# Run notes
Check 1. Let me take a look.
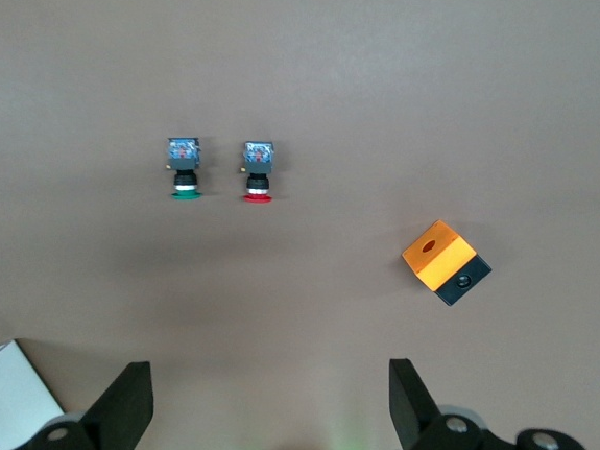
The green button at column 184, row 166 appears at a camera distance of 50.7 centimetres.
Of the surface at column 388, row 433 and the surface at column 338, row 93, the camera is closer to the surface at column 338, row 93.
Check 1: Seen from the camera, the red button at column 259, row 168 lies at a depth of 50.9 centimetres.
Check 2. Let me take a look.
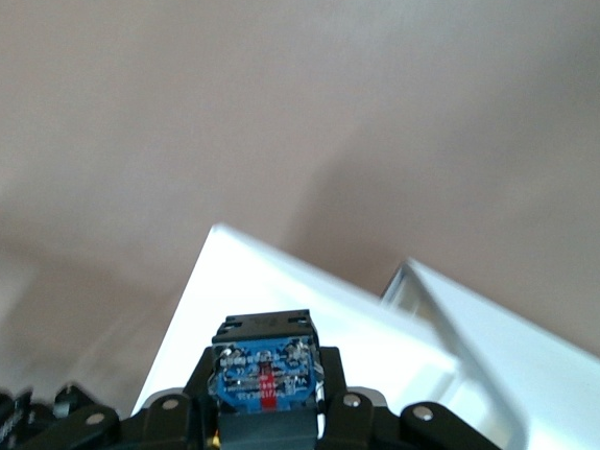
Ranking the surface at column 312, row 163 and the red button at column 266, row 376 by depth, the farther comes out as the surface at column 312, row 163.
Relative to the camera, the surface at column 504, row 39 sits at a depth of 40.1 centimetres.
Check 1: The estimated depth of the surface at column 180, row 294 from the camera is 59.0 centimetres.
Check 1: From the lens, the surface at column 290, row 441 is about 67.0 centimetres away.
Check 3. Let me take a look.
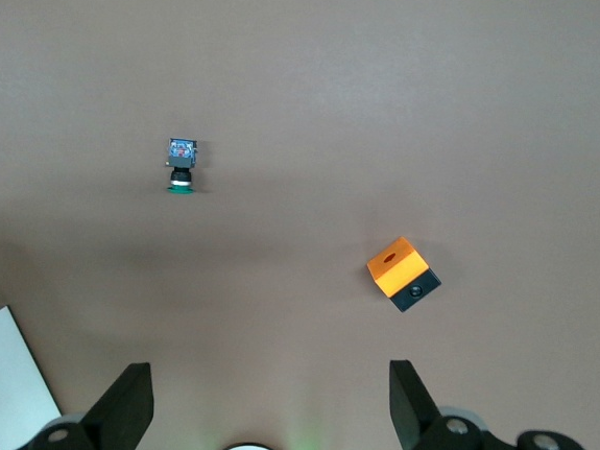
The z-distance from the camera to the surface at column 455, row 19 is 55.4 centimetres.
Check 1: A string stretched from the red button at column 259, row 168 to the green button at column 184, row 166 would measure 9.5 centimetres.
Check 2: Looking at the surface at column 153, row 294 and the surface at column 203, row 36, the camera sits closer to the surface at column 203, row 36.
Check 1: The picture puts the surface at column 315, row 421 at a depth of 66.0 centimetres.
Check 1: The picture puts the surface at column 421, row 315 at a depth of 60.5 centimetres.
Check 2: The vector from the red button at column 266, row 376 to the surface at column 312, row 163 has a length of 33.3 centimetres.
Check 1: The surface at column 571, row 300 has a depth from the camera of 60.0 centimetres.
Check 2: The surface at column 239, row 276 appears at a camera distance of 32.2 centimetres.
